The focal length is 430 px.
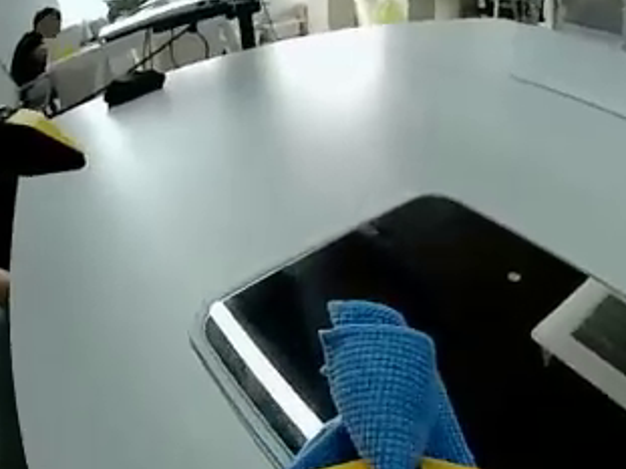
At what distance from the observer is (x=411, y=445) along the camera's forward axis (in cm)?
9.5

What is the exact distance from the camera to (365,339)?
118 mm

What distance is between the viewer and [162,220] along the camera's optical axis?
271 millimetres

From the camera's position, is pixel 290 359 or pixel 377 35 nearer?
pixel 290 359

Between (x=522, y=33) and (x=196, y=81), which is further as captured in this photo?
(x=522, y=33)

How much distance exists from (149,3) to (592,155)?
2.65 meters

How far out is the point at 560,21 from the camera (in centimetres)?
170.0

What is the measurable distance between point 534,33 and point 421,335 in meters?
1.05

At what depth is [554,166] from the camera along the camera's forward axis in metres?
0.28

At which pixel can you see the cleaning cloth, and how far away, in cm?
(381, 377), 10.8 cm

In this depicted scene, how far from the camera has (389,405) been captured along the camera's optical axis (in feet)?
0.34

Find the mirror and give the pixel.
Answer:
[512, 385]

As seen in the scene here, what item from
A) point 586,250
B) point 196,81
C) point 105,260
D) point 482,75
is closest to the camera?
point 586,250

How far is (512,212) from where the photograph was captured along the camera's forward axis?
0.23m

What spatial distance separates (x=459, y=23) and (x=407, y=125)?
2.596ft

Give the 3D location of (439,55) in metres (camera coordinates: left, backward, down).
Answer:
(-0.190, -0.606, -0.287)

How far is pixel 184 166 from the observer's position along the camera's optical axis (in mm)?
336

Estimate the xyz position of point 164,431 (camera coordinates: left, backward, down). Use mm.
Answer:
(61, -146, 74)

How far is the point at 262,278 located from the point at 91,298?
10.4 centimetres
